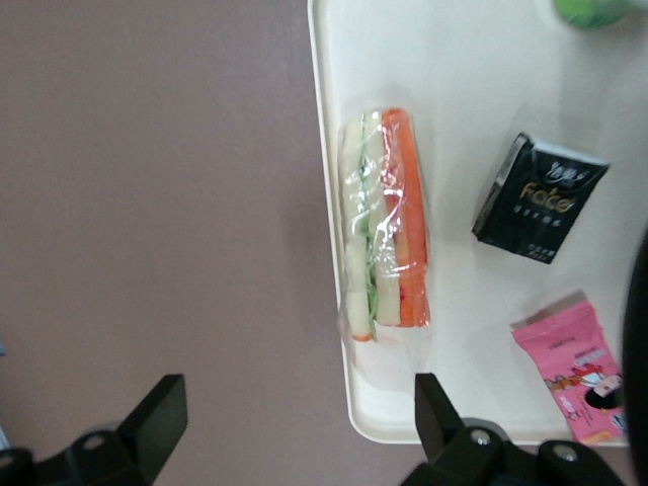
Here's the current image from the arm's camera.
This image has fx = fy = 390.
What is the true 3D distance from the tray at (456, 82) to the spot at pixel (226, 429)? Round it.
36cm

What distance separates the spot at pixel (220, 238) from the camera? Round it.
31cm

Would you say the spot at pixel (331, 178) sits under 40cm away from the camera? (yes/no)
Yes

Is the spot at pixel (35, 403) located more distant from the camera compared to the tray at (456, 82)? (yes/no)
Yes

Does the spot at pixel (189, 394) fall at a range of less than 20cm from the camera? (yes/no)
No

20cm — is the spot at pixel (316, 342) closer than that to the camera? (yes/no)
No

